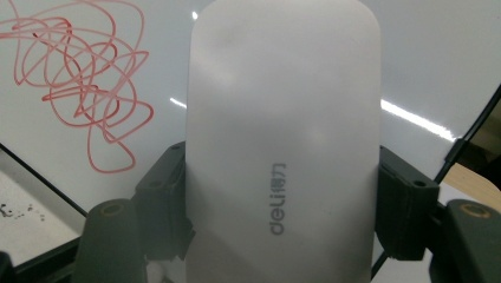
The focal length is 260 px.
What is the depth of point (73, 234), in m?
0.175
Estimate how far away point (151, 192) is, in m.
0.067
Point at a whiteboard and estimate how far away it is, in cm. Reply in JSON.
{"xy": [71, 35], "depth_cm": 16.6}
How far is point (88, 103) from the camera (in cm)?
16.2
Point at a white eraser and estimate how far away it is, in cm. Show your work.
Pixel: (282, 147)
Opposite edges: (186, 141), (378, 141)
Size in the image = 378 - 186 = 192 px
Physical size ~ 5.9 cm
Distance = focal length * physical size / size in the image = 260 * 5.9 / 192 = 8.0 cm
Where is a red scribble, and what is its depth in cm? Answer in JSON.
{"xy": [77, 89], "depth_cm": 16.4}
